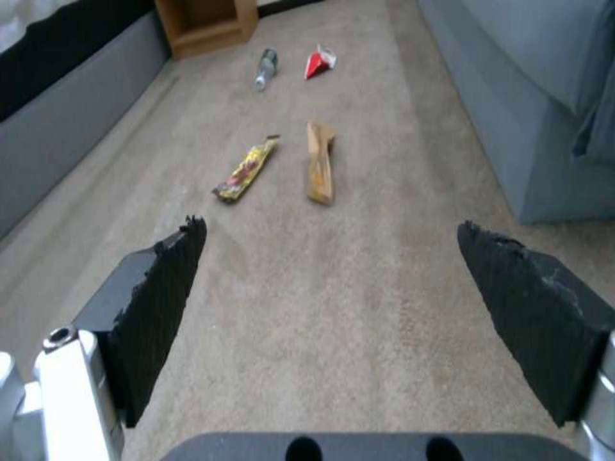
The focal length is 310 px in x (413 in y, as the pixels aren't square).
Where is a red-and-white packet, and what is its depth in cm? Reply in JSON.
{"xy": [323, 59], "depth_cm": 110.0}
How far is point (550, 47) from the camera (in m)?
0.38
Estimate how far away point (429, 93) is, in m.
0.85
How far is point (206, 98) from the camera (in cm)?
119.8
